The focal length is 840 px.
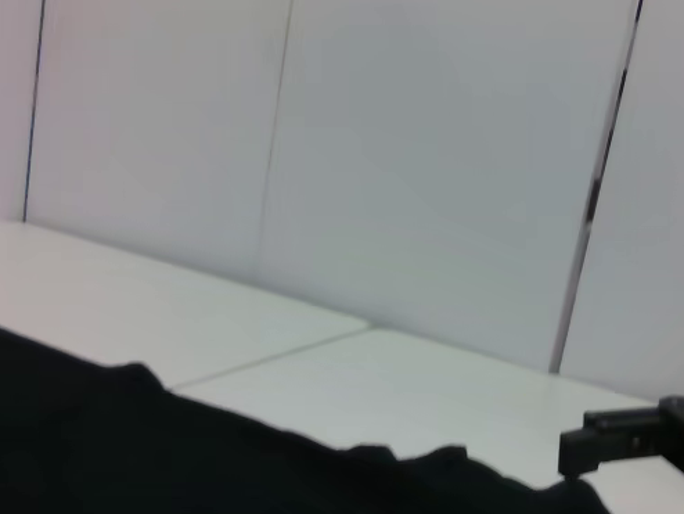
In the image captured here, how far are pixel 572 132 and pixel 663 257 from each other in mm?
147

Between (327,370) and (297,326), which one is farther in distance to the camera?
(297,326)

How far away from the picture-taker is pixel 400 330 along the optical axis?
925mm

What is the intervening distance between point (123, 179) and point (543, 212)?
541 millimetres

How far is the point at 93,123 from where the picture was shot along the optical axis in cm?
110.2

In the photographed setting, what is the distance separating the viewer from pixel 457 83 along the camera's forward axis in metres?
0.88

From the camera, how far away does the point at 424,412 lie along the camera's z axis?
662 mm

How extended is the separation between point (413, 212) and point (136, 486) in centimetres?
52.4

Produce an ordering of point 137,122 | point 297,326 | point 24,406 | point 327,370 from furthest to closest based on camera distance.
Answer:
point 137,122 → point 297,326 → point 327,370 → point 24,406

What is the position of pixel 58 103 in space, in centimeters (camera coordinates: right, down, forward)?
(-37.2, -20.2, 112.3)

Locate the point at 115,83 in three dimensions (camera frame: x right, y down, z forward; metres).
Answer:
(-0.286, -0.218, 1.079)

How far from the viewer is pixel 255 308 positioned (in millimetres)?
916

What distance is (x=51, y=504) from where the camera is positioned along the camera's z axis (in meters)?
0.42

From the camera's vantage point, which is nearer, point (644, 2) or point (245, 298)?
point (644, 2)

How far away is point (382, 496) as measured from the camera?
18.85 inches

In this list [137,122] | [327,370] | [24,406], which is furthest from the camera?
[137,122]

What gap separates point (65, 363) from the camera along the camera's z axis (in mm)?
626

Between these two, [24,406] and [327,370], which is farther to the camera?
[327,370]

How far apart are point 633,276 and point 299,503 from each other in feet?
1.57

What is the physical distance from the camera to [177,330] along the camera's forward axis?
77.9 cm

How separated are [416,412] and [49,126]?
71.7 centimetres

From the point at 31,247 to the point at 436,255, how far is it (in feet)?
1.62

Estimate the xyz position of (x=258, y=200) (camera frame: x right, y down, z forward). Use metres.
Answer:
(-0.099, -0.067, 1.001)
